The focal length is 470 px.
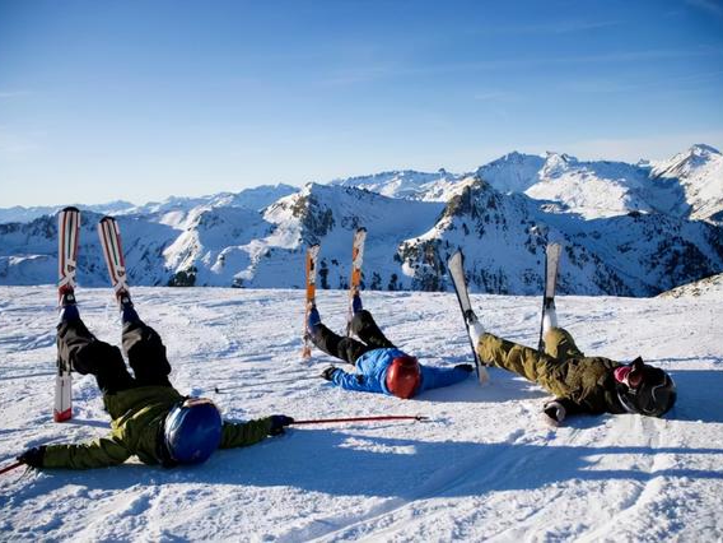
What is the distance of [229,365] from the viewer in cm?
800

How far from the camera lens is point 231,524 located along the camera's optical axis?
3.43 meters

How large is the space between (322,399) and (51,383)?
428cm

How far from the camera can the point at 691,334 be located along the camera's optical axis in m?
8.46

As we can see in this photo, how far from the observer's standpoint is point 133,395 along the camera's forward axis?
180 inches

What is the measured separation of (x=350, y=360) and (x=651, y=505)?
169 inches

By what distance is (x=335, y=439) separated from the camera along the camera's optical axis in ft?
16.1

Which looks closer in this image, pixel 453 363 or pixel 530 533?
pixel 530 533

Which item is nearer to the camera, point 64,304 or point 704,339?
point 64,304

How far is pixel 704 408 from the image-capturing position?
5.02 meters

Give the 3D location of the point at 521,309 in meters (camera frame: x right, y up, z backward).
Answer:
(4.24, -1.01, -12.62)

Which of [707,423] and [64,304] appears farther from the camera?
[64,304]

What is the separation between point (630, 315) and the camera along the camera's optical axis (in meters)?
11.2

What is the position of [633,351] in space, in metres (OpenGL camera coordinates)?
(4.50, -1.32, -7.90)

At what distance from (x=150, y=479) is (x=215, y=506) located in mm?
820

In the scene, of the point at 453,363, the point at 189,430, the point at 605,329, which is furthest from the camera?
the point at 605,329

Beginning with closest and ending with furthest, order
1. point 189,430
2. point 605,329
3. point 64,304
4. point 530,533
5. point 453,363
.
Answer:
point 530,533, point 189,430, point 64,304, point 453,363, point 605,329

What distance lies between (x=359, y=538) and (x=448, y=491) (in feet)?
3.00

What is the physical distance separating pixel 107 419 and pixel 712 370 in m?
7.73

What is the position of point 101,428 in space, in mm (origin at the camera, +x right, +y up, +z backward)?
(-2941, -1780, -5267)

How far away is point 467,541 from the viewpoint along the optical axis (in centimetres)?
316

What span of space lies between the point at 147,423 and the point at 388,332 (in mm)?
6718

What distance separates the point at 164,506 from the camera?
144 inches
